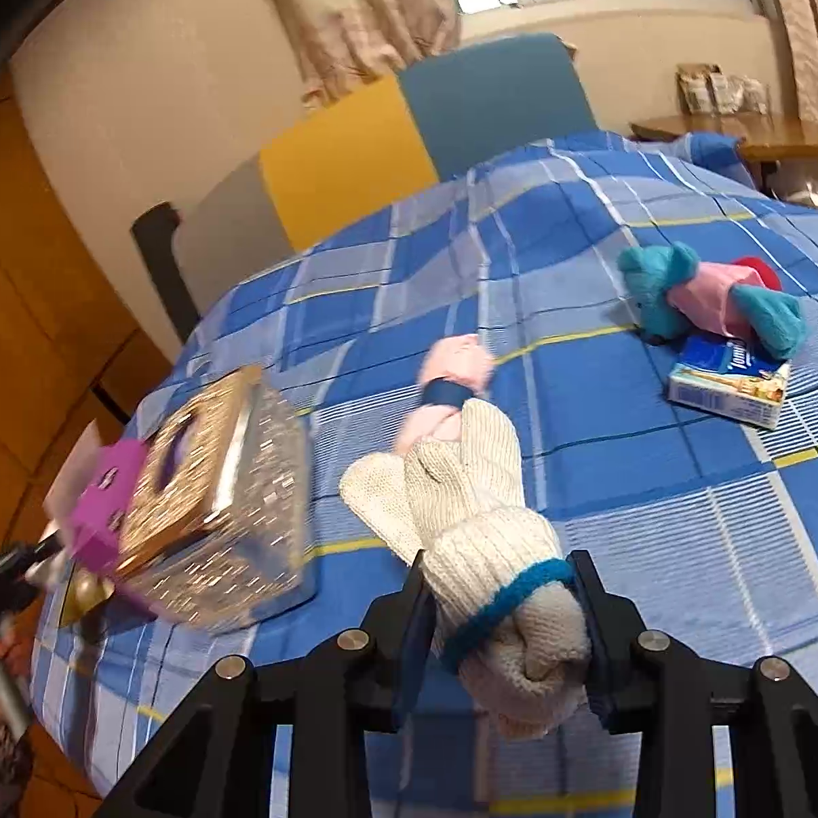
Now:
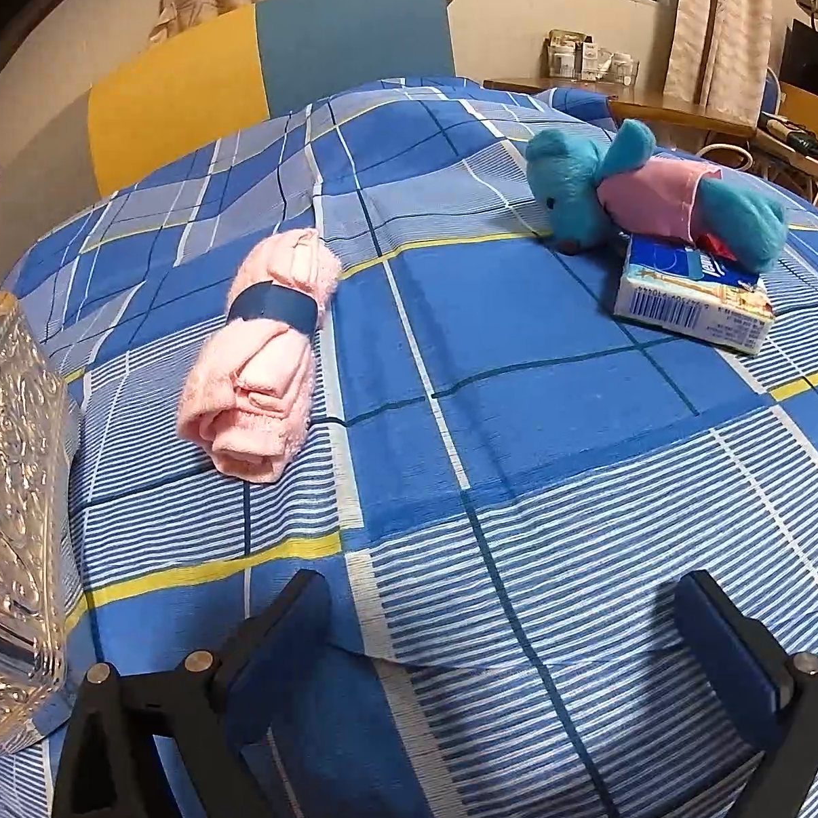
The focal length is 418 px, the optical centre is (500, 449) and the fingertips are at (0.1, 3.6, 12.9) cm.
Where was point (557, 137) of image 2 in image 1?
[633, 255]
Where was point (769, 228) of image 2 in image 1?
[784, 325]
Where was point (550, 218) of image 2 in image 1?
[642, 315]
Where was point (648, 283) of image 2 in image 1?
[685, 379]
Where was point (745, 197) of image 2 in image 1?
[764, 300]
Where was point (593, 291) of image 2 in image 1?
[663, 378]
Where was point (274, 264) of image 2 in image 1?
[446, 365]
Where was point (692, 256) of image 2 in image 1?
[728, 351]
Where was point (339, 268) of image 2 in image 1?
[493, 360]
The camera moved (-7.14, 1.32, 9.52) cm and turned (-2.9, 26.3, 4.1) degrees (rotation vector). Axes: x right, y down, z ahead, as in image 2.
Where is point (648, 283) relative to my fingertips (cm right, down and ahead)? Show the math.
Same point in image 1: (685, 379)
Lens distortion: large, but it mostly cancels out here
Corrected for the turn = (685, 379) rotated by (2.9, -26.3, -4.1) degrees = (477, 358)
Disparity in x = 477 - 648 = -171 px
Pixels from centre = 477 - 500 = -23 px
Depth = (focal length × move right - pixels from centre × move ahead) / disparity = (418 × (-7.14) - (-23) × 9.52) / (-171) = (-2984.52 - (-218.96)) / (-171) = -2765.56 / (-171) = 16.2 cm
Right of the camera ≈ 6.4 cm
Down from the camera ≈ -7.1 cm
Offset = (right, down, depth) - fingertips = (6.4, -7.1, 16.2) - (0.1, 3.6, 12.9) = (6.3, -10.7, 3.3) cm
Between the fingers? no
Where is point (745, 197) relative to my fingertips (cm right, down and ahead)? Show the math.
Same point in image 1: (764, 300)
Lens distortion: too large to triangulate
Depth ≈ 14.8 cm
Right of the camera ≈ 11.8 cm
Down from the camera ≈ -12.1 cm
Offset = (right, down, depth) - fingertips = (11.8, -12.1, 14.8) - (0.1, 3.6, 12.9) = (11.7, -15.7, 1.9) cm
Between the fingers? no
